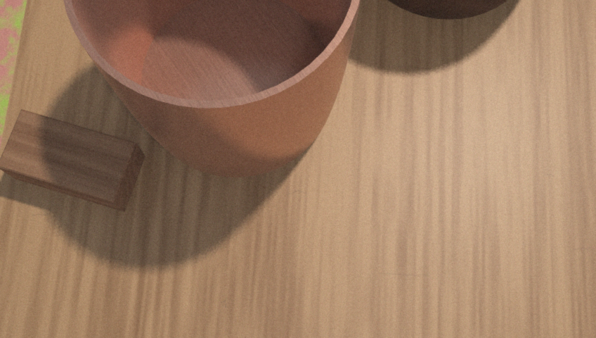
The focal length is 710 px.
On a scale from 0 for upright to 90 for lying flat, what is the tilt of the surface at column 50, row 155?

90 deg

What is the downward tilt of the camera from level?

75 deg

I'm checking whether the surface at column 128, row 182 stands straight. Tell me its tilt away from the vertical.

0 deg

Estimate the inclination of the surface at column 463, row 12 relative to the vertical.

10 deg

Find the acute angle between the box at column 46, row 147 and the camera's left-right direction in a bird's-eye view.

17 deg

